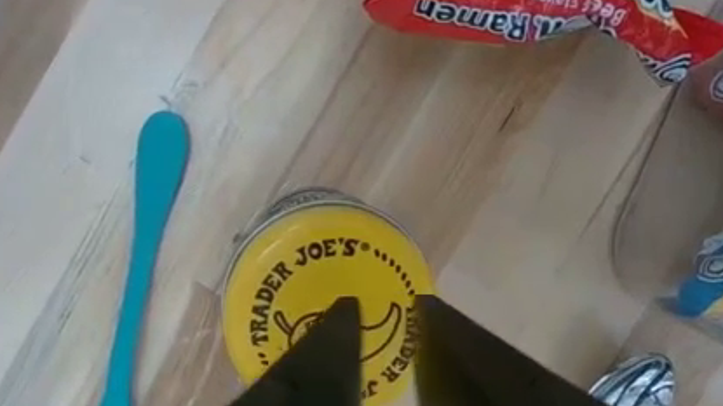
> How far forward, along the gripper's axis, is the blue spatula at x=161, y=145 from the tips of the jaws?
approx. 12.0 cm
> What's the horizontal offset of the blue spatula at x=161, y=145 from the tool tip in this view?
left 8.1 cm
